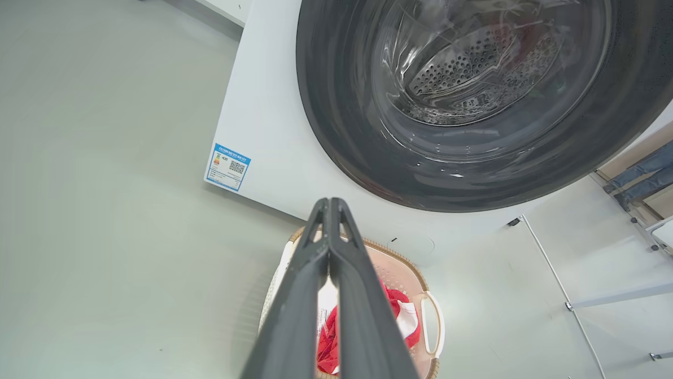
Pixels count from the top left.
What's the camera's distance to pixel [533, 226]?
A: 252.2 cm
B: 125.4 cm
B
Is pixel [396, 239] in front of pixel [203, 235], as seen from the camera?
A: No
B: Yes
A
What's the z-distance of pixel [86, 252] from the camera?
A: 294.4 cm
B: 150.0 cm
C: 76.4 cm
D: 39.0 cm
D
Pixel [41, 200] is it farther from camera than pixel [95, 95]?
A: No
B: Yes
A
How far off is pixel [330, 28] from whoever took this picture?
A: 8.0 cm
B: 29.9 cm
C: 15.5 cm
B
